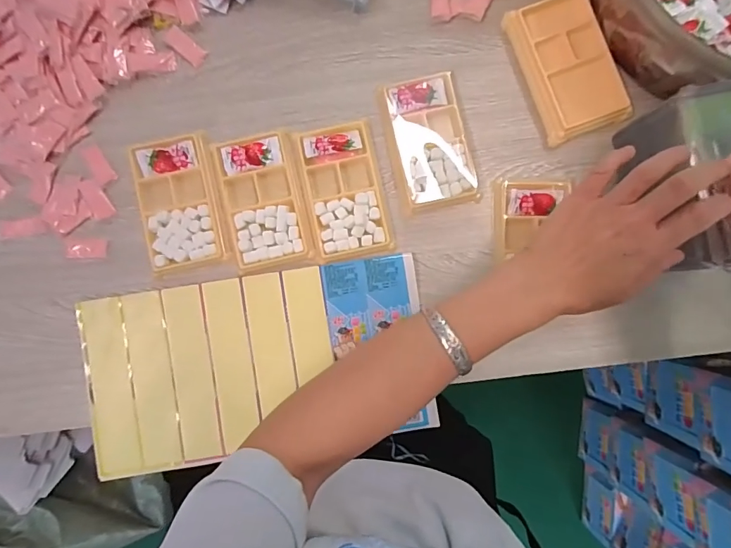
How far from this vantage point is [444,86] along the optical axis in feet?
1.425

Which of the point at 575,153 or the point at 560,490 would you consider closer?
the point at 575,153

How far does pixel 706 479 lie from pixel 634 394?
0.669ft

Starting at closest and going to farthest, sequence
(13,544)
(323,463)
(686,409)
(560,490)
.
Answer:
(323,463), (686,409), (13,544), (560,490)

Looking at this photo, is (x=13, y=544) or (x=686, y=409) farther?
(x=13, y=544)

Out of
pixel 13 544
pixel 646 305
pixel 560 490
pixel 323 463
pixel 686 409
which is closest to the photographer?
pixel 323 463

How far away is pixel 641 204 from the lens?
0.301 m

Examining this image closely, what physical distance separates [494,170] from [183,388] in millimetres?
382

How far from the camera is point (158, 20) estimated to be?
44.6cm

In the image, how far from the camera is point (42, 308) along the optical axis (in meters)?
0.427

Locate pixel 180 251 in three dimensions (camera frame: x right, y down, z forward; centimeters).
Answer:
(-18.2, -2.2, 42.2)

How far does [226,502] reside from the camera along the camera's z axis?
0.801 ft

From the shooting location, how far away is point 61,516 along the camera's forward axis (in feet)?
2.888

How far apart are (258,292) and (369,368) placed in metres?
0.173

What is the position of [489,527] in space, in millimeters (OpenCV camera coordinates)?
(112, 228, 385)

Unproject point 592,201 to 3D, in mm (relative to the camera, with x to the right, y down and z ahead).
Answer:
(168, -53, 318)

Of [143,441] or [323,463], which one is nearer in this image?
[323,463]

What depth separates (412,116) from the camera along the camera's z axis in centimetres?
43.3

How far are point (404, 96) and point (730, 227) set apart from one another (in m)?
0.296

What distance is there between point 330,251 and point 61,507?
2.929ft

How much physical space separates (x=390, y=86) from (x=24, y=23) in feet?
1.241

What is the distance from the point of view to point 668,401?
0.744 m

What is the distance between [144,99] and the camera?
0.447 m
